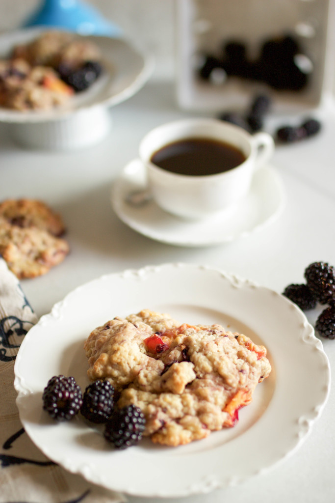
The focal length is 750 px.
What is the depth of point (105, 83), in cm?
76.2
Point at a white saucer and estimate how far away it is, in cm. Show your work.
Location: (199, 230)
Edges: (114, 210), (281, 210)
Size in the image = 281 - 114 = 167 px
Actual size: about 14.1 cm
Distance = focal length * actual size / size in the image = 750 * 14.1 / 167 = 63.3 cm
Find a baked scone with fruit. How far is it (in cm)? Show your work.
Location: (176, 373)
Edges: (84, 349), (251, 392)
Size in the image = sqrt((251 - 84)^2 + (392 - 349)^2) = 172 px
Actual size: about 10.7 cm
Distance = focal length * actual size / size in the image = 750 * 10.7 / 172 = 46.7 cm
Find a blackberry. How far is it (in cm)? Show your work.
Location: (125, 427)
Edges: (113, 443), (140, 408)
Size in the image = sqrt((140 - 113)^2 + (443 - 408)^2) = 44 px
Actual size: about 2.6 cm
Distance = focal length * actual size / size in the image = 750 * 2.6 / 44 = 44.3 cm
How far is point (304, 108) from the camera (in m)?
0.801
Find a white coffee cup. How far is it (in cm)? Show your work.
Location: (205, 185)
Edges: (148, 181), (273, 149)
Size in the image = sqrt((273 - 148)^2 + (181 - 149)^2) = 129 px
Actual size: about 10.7 cm
Distance = focal length * actual size / size in the image = 750 * 10.7 / 129 = 62.2 cm
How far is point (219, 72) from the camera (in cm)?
84.2
